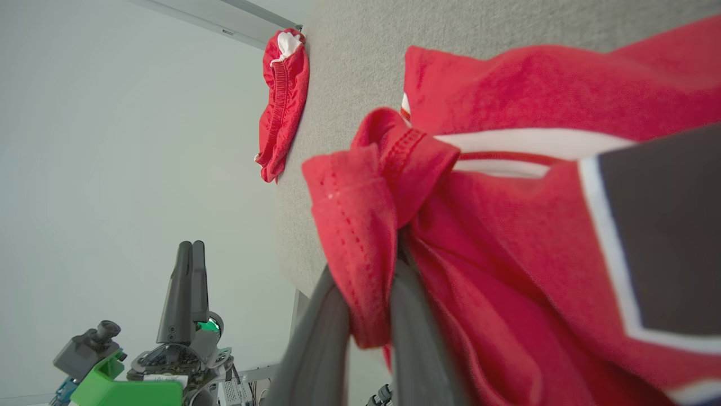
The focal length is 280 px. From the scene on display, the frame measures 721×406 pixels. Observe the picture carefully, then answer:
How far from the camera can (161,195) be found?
2.992 ft

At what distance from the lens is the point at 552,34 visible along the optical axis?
0.126 m

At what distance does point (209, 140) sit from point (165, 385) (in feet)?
2.990

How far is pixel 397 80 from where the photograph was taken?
224 mm

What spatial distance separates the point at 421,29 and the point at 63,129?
36.87 inches

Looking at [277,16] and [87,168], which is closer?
[87,168]

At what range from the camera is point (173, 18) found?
33.78 inches

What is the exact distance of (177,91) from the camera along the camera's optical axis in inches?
34.99

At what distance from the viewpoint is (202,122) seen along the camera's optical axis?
93.9 centimetres

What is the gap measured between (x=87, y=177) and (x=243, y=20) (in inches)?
27.67

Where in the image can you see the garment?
(506,237)

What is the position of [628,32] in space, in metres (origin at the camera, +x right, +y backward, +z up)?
(0.104, -0.101, 0.065)

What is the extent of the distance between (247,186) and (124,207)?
0.378 metres

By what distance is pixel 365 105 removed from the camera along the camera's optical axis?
10.33 inches

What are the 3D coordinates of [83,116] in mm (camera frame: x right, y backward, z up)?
(-778, -746, 240)

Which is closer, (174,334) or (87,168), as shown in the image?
(174,334)

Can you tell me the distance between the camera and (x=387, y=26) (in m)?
0.251

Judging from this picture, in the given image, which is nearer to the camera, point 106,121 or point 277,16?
point 106,121
